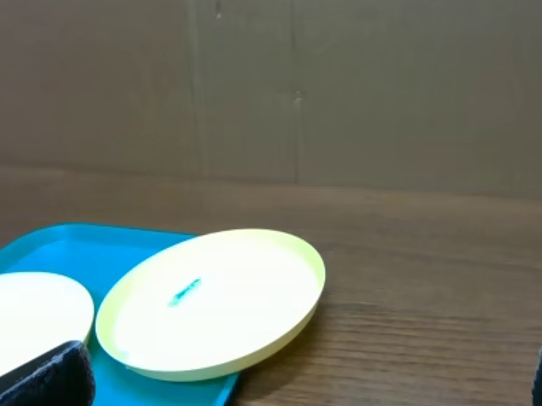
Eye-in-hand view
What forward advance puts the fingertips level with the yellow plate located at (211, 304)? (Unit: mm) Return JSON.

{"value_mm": 252}

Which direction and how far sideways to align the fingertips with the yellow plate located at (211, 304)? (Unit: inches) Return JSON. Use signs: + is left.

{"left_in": 3.4}

